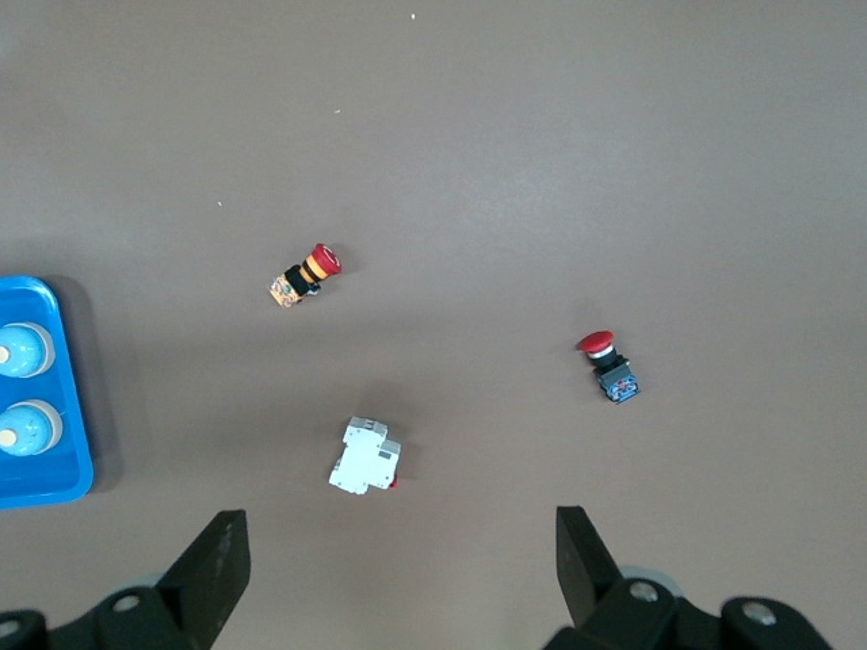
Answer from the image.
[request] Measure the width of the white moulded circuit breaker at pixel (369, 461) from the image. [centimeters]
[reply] 6.1 cm
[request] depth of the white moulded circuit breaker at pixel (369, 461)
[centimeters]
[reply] 58.9 cm
